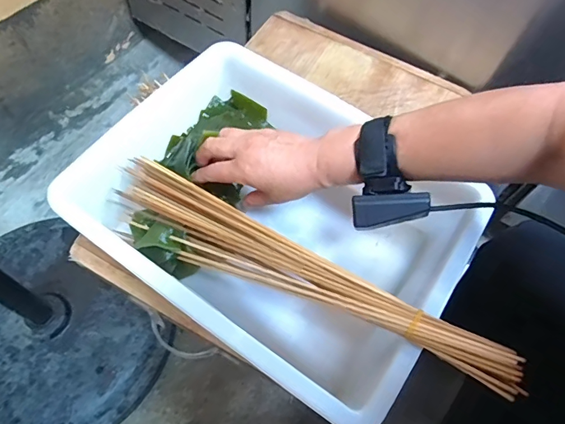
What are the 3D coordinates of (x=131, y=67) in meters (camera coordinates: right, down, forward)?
(-0.385, -0.368, 1.088)

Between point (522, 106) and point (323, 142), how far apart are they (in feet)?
0.537

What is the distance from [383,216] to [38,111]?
87.2 cm

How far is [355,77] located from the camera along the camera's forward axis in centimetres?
62.7

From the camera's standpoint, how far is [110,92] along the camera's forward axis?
1054 millimetres

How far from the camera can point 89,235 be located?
388 millimetres

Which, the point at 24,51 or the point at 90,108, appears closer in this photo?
the point at 24,51

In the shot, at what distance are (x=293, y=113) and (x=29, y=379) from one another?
0.607 meters

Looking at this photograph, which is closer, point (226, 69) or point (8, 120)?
point (226, 69)

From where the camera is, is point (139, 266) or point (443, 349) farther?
point (139, 266)

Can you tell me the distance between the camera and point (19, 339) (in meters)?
0.723

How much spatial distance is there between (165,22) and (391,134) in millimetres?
793

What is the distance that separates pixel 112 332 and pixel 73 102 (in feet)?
1.865

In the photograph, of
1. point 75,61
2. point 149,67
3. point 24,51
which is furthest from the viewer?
point 149,67

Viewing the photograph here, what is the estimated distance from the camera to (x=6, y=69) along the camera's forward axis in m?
0.838

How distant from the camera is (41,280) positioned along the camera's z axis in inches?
30.56

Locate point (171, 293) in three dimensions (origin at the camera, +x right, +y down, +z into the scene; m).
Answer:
(-0.093, 0.068, 0.357)

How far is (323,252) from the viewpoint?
0.494 meters

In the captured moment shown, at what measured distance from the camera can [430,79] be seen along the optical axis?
2.081 feet

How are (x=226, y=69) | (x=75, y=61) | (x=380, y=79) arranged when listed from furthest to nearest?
(x=75, y=61) → (x=380, y=79) → (x=226, y=69)

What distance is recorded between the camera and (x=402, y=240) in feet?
1.699

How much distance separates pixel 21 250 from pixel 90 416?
0.346 m

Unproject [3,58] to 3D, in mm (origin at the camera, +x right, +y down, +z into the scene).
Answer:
(-537, -295, 820)
